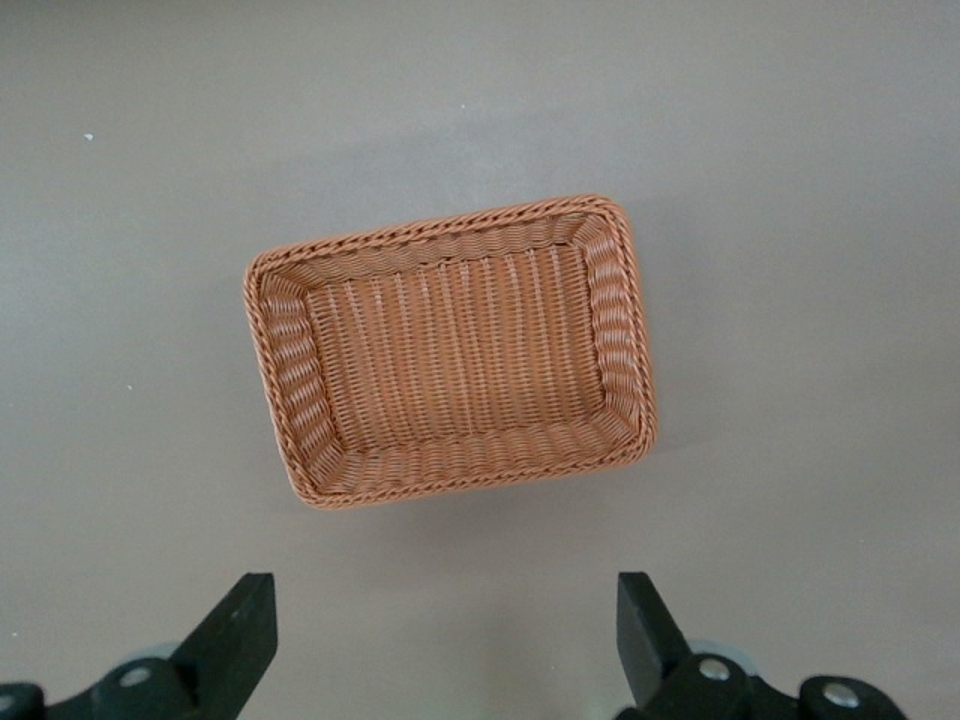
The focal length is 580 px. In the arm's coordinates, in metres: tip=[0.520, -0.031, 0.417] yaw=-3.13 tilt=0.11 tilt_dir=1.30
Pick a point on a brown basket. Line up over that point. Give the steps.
Brown basket: at (465, 351)
Going straight down, the gripper lands at: (486, 348)
Gap right in the image ≈ -0.021 m
Gap up in the image ≈ -0.003 m
Image right, in the arm's axes = (cos(yaw), sin(yaw)) = (cos(-3.13), sin(-3.13)) = (-1.000, -0.012)
Image up, in the arm's axes = (-sin(yaw), cos(yaw)) = (0.012, -1.000)
Move = gap right × image right + gap up × image up = -0.021 × (-1.000, -0.012) + (-0.003) × (0.012, -1.000) = (0.021, 0.003) m
Target = tip + move = (0.520, -0.031) + (0.021, 0.003) = (0.541, -0.028) m
Length of the move = √(0.021² + 0.003²) = 0.021 m
Lined up already (within 0.02 m)? 0.021 ≥ 0.02, so no
